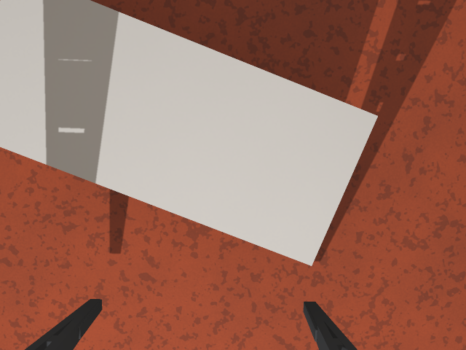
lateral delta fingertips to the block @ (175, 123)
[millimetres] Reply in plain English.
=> Something like 5 mm left.
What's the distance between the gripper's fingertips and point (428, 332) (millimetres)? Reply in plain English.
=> About 93 mm from point (428, 332).
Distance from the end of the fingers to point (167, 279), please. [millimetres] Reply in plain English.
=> Estimated at 20 mm.
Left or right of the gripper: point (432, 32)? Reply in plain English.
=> It's right for point (432, 32).
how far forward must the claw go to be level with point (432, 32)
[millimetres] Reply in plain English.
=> Looks like 12 mm.
